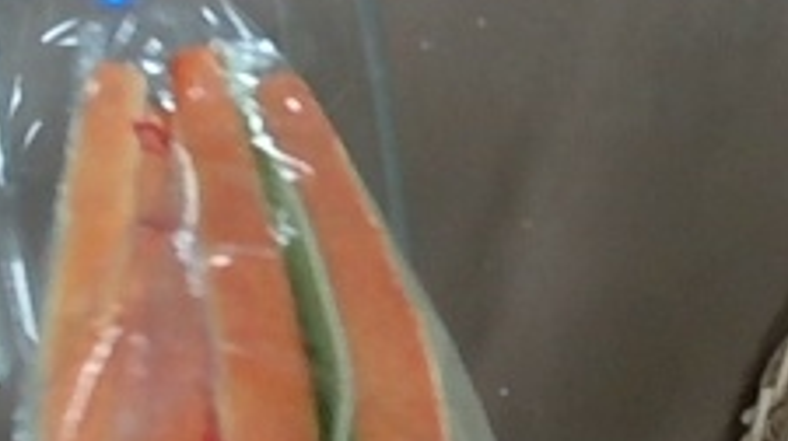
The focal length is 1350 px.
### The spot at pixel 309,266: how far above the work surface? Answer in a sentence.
The spot at pixel 309,266 is 22.0 cm above the work surface.

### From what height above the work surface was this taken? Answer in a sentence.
The camera is 39.8 cm above the work surface.

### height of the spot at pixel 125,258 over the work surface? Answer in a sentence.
Measured up from the work surface, the spot at pixel 125,258 is at 21.1 cm.

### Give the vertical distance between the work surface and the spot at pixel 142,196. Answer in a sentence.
Relative to the work surface, the height of the spot at pixel 142,196 is 19.7 cm.

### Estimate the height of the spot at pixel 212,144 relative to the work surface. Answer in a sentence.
Measured up from the work surface, the spot at pixel 212,144 is at 18.5 cm.

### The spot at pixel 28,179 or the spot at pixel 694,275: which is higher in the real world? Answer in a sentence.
Of the spot at pixel 28,179 and the spot at pixel 694,275, the spot at pixel 28,179 is higher.

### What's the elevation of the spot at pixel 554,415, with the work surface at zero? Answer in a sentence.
Relative to the work surface, the height of the spot at pixel 554,415 is 0.0 cm.

